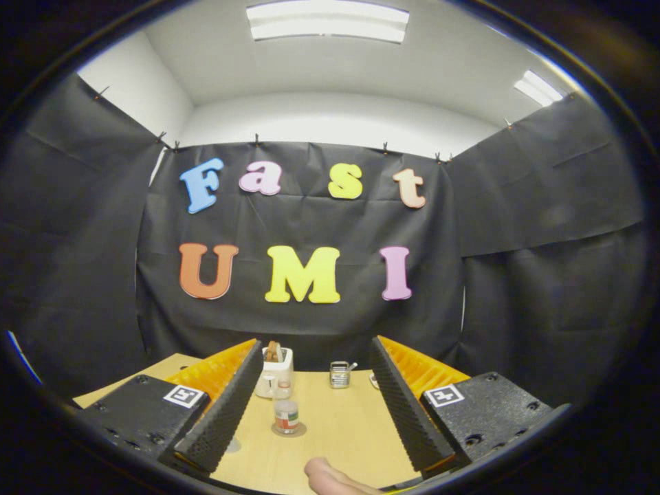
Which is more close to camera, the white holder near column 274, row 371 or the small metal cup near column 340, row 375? the white holder
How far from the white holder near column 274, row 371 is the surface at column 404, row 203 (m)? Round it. 1.13 m
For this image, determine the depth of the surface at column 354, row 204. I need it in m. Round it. 1.18 m
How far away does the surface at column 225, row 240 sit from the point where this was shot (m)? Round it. 1.05 m
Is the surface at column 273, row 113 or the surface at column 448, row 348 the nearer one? the surface at column 448, row 348
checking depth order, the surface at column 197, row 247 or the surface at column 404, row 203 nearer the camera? the surface at column 197, row 247
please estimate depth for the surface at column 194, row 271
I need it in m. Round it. 0.99 m
